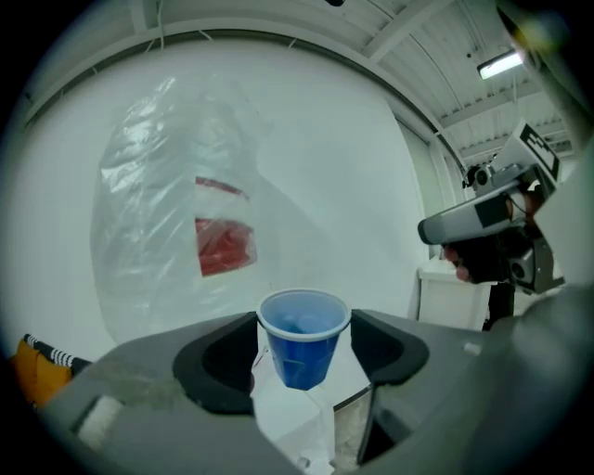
Which is nearer to the camera, would you say: pixel (303,162) or pixel (370,213)? Reply in plain English.
Looks like pixel (303,162).

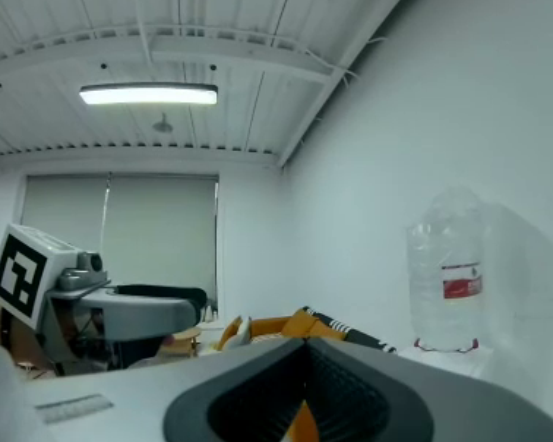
Which is nearer to the camera, would you say: the bottle at (449,274) or pixel (340,144)? Reply in plain English.
Looks like the bottle at (449,274).

